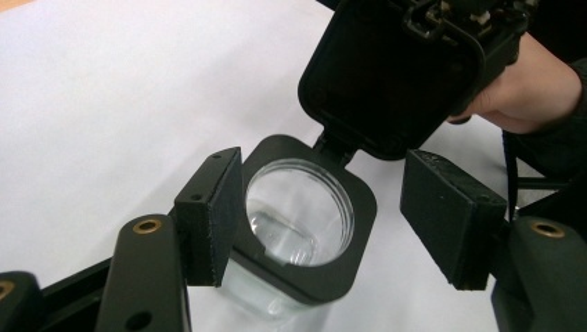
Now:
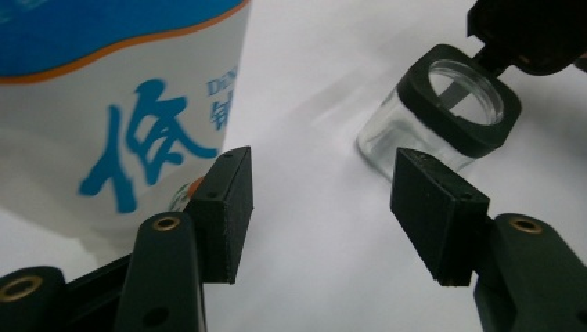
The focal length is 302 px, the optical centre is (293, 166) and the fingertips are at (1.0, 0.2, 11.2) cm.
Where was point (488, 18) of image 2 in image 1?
[320, 97]
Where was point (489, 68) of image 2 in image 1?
[336, 152]
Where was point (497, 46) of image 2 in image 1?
[339, 127]
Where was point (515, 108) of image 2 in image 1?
[368, 211]
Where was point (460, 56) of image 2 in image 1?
[299, 148]
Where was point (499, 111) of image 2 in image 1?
[349, 221]
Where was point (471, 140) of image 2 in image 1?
[306, 294]
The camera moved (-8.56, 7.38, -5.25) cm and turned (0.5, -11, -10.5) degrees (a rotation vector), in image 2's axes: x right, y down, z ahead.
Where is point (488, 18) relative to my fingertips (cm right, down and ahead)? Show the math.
In image 1: (320, 97)
Lens distortion: small
Without the rotation = (320, 97) rotated by (-0.5, 11, 10.5) degrees = (392, 109)
Disparity in x = 392 - 488 = -96 px
Pixels from centre = 392 - 293 = 99 px
Depth = (focal length · move right - pixels from centre · move ahead) / disparity = (302 · (-8.56) - 99 · (-5.25)) / (-96) = (-2585.12 - (-519.75)) / (-96) = -2065.37 / (-96) = 21.5 cm
Right of the camera ≈ 14.0 cm
Down from the camera ≈ -10.7 cm
From the fingertips = (right, down, depth) - fingertips = (14.0, -10.7, 21.5) - (1.0, 0.2, 11.2) = (13.0, -10.9, 10.3) cm
If I closed now, would that point be between the fingertips? no
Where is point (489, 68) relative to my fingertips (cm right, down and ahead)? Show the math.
In image 1: (336, 152)
Lens distortion: small
Without the rotation = (336, 152) rotated by (-0.5, 11, 10.5) degrees = (399, 168)
Disparity in y = 168 - 68 = 100 px
Pixels from centre = 168 - 166 = 2 px
Depth = (focal length · move down - pixels from centre · move ahead) / disparity = (302 · 7.38 - 2 · (-5.25)) / 100 = (2228.76 - (-10.5)) / 100 = 2239.26 / 100 = 22.4 cm
Right of the camera ≈ 14.7 cm
Down from the camera ≈ -7.4 cm
From the fingertips = (right, down, depth) - fingertips = (14.7, -7.4, 22.4) - (1.0, 0.2, 11.2) = (13.7, -7.6, 11.2) cm
If I closed now, would that point be between the fingertips? no
